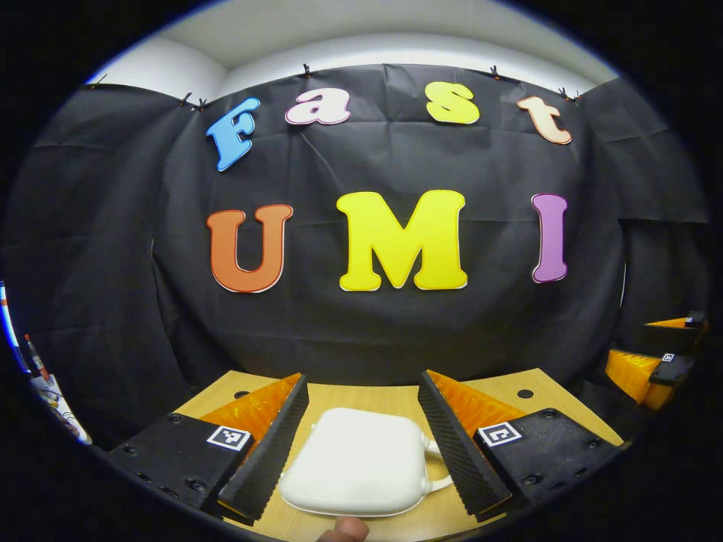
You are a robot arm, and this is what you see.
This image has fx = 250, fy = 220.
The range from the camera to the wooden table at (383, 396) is 23.2 in.
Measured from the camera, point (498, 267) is 22.3 in away.
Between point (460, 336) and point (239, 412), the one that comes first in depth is point (239, 412).
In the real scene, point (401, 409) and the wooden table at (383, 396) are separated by 3.0 in, point to point.
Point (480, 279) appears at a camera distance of 22.7 in.
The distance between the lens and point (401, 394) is 23.5 in.
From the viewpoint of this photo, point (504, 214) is 21.9 in away.
